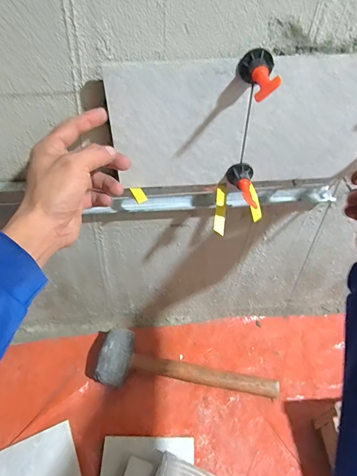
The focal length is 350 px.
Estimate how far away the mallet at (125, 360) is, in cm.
63.5
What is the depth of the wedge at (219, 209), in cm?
43.7
